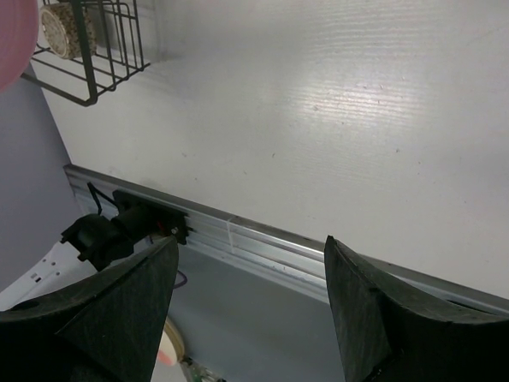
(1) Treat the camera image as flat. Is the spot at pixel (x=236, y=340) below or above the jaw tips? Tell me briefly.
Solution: The spot at pixel (x=236, y=340) appears below the jaw tips in the camera image.
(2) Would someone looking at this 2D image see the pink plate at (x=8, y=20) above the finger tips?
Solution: Yes.
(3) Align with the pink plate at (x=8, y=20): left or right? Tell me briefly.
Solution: For the pink plate at (x=8, y=20), it's left.
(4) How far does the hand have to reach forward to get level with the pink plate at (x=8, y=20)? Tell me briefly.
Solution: I'd say 10.8 in.
